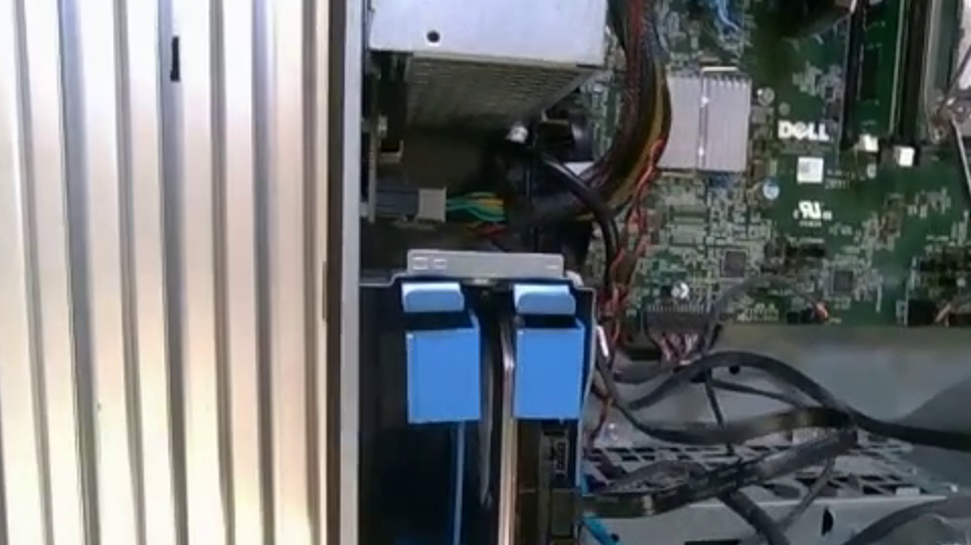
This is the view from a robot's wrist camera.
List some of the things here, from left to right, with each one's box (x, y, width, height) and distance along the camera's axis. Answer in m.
- black cable: [533, 154, 87, 134], 0.284 m
- black cable: [592, 460, 115, 34], 0.360 m
- silver heat sink: [663, 69, 89, 105], 0.358 m
- black cable: [699, 274, 120, 79], 0.378 m

